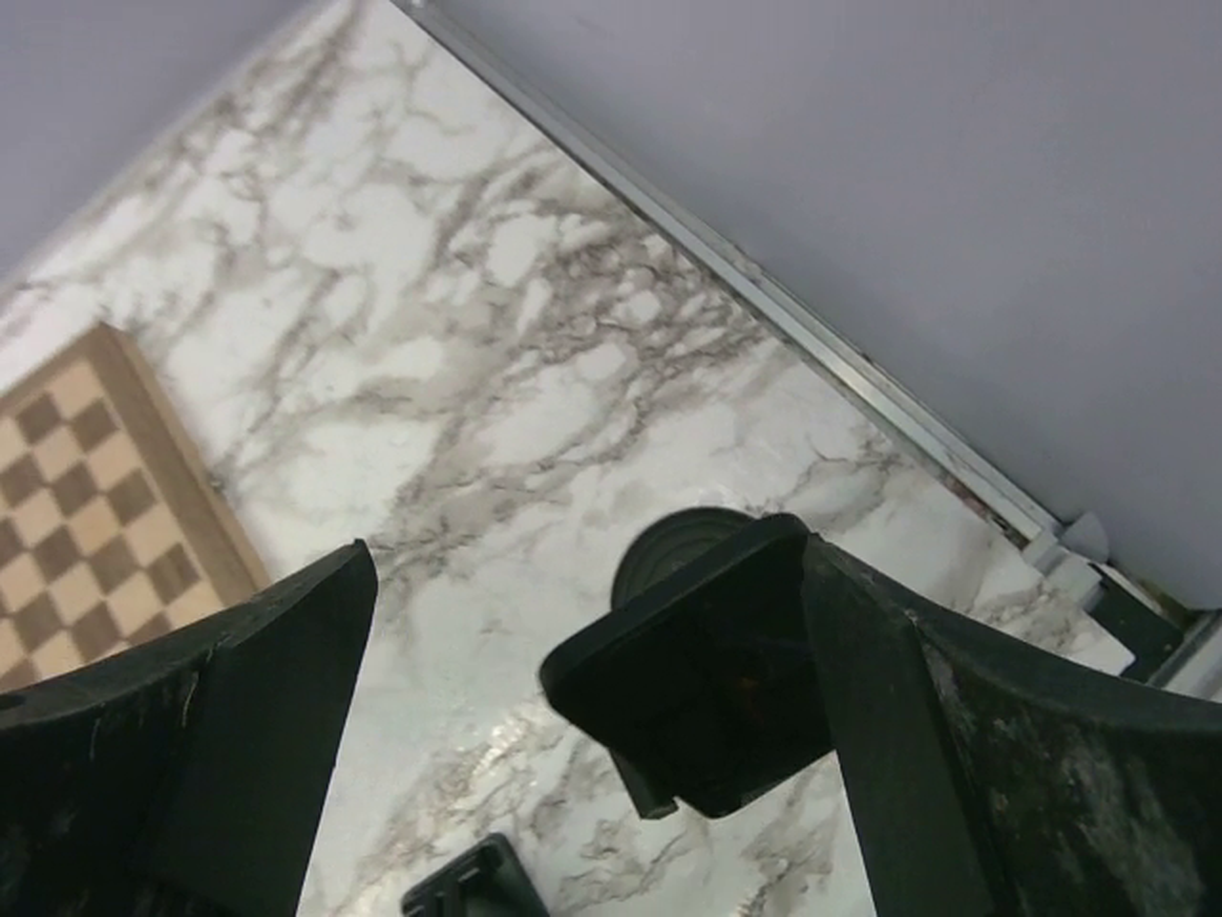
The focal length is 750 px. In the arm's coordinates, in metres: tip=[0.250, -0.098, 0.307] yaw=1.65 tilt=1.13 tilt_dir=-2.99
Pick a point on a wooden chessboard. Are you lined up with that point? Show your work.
Wooden chessboard: pixel (121, 545)
Going straight down, the gripper lands at: (685, 623)
Offset right in the image ≈ -0.354 m
Offset up in the image ≈ 0.050 m
Image right, in the arm's axes = (cos(yaw), sin(yaw)) = (cos(1.65), sin(1.65)) = (-0.079, 0.997)
Image up, in the arm's axes = (-sin(yaw), cos(yaw)) = (-0.997, -0.079)
Move = offset right · image right + offset up · image up = -0.354 · (-0.079, 0.997) + 0.050 · (-0.997, -0.079) = (-0.022, -0.357) m
Target = tip + move = (0.250, -0.098) + (-0.022, -0.357) = (0.228, -0.455) m
Distance to move = √((-0.022)² + (-0.357)²) = 0.358 m
Lined up (within 0.02 m)? 0.358 ≥ 0.02, so no
